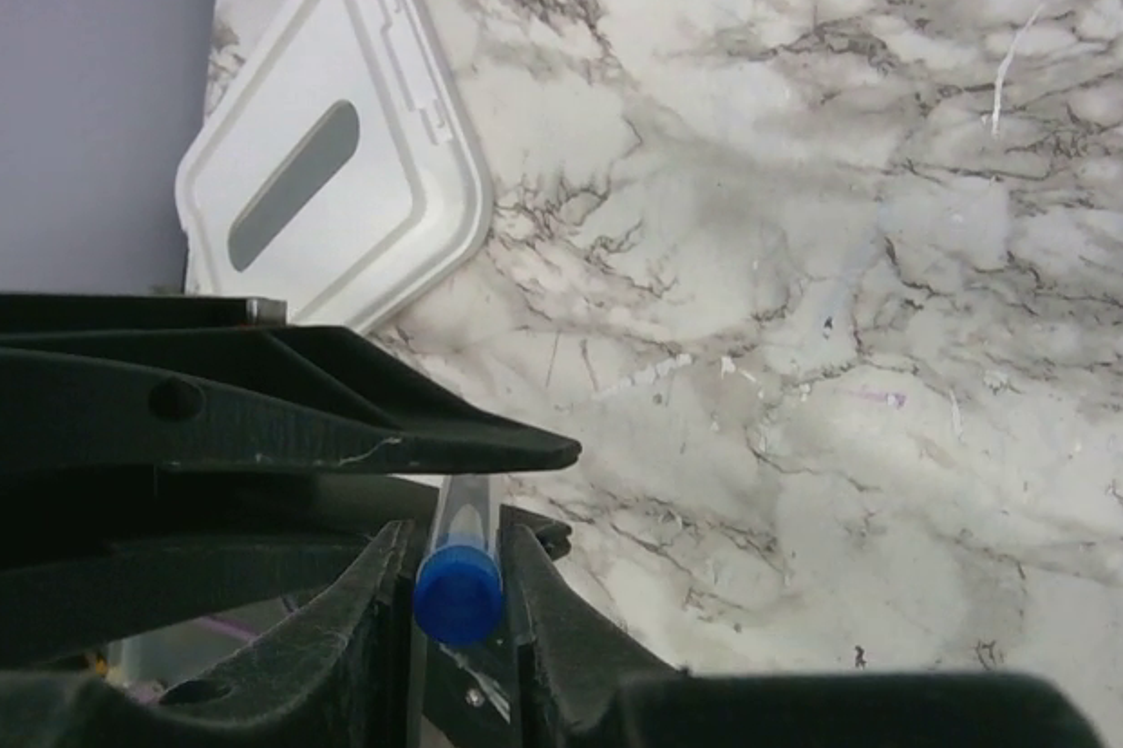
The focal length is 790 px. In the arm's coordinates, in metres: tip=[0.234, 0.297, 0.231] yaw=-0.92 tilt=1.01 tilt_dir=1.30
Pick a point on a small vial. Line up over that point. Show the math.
Small vial: pixel (456, 595)
Where the gripper would land: (868, 430)
Gap right in the image ≈ 0.026 m (as if seen from straight overhead; perspective puts the point's pixel left of the landing spot)
Gap up in the image ≈ 0.000 m
Image right, in the arm's axes = (cos(yaw), sin(yaw)) = (cos(-0.92), sin(-0.92)) = (0.606, -0.796)
Image up, in the arm's axes = (-sin(yaw), cos(yaw)) = (0.796, 0.606)
Move = gap right · image right + gap up · image up = 0.026 · (0.606, -0.796) + 0.000 · (0.796, 0.606) = (0.016, -0.021) m
Goal = tip + move = (0.234, 0.297) + (0.016, -0.021) = (0.250, 0.276) m
Length of the move = √(0.016² + (-0.021)²) = 0.026 m
Lined up before the move (within 0.02 m)? 0.026 ≥ 0.02, so no
